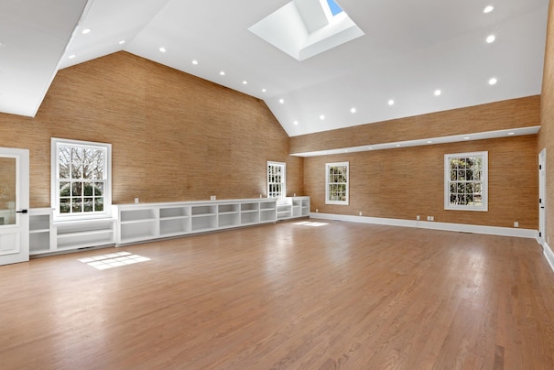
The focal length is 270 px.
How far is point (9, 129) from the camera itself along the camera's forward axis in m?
4.90

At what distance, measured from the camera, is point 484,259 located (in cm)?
469

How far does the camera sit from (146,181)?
663 centimetres

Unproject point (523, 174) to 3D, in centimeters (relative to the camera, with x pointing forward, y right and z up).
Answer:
(669, 617, 26)

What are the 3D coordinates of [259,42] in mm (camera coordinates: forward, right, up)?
(5671, -356, 2936)

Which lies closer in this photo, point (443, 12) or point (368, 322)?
point (368, 322)

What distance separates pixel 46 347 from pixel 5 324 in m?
0.79

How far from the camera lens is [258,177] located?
30.8 feet

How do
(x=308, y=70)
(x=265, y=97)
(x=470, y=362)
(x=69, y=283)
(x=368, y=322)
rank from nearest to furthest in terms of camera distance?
(x=470, y=362) → (x=368, y=322) → (x=69, y=283) → (x=308, y=70) → (x=265, y=97)

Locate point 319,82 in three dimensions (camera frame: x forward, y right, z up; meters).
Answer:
(7.83, 1.21, 2.92)

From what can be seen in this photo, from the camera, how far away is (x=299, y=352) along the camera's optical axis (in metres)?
2.05

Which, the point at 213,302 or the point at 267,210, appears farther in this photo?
the point at 267,210

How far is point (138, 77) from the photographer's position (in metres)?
6.55

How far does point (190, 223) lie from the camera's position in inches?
280

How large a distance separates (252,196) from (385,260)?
17.6 ft

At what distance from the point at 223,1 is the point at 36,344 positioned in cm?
481

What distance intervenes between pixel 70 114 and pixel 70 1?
14.8ft

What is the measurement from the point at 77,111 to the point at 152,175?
1.95 metres

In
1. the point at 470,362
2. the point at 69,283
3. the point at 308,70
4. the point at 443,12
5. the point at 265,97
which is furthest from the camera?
the point at 265,97

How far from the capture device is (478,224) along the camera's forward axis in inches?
289

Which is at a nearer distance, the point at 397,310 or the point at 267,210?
the point at 397,310

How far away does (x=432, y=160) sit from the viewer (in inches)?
320

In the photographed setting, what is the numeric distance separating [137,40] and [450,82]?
7.02m
